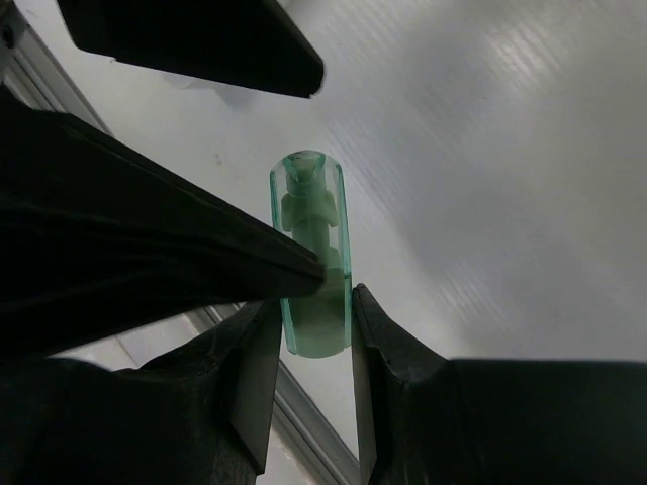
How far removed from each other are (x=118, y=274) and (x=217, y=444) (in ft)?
0.119

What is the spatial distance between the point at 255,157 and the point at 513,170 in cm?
17.7

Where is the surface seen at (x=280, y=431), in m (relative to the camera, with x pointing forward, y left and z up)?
(0.384, 0.051, -0.187)

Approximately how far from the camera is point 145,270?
0.077 metres

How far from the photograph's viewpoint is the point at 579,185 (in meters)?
0.204

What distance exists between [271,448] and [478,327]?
0.256m

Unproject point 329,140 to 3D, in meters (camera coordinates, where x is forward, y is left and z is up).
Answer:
(0.263, 0.002, 0.065)

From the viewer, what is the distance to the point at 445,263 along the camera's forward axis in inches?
9.94

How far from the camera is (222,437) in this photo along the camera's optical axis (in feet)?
0.214

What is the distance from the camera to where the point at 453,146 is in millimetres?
227

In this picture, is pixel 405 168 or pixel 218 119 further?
pixel 218 119

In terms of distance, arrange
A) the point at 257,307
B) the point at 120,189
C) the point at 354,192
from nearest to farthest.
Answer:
the point at 120,189
the point at 257,307
the point at 354,192

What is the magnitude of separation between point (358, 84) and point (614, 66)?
0.130 metres

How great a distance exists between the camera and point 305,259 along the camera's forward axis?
0.301ft

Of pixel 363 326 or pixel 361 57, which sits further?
pixel 361 57

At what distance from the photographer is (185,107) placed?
0.311 meters

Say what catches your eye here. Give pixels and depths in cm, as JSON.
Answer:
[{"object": "short mint-green highlighter", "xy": [318, 320], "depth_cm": 12.6}]

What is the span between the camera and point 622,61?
0.181 m
